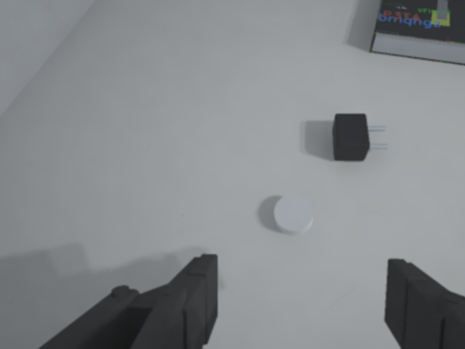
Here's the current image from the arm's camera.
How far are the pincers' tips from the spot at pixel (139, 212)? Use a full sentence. The Euclidean distance from the gripper fingertips to the spot at pixel (139, 212) is 17.4 centimetres.
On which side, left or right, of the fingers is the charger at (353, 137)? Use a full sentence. From the hand's current position, the charger at (353, 137) is to the right.
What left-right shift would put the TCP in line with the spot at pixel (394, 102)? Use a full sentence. With respect to the gripper tips, the lateral displacement of the spot at pixel (394, 102) is 10.3 centimetres right.
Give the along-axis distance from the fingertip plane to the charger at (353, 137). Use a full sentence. The axial distance from the jaws to the charger at (353, 137) is 12.1 centimetres.
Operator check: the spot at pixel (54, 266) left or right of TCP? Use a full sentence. Horizontally, the spot at pixel (54, 266) is offset from the gripper to the left.
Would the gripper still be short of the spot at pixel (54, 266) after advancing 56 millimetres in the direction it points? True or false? true
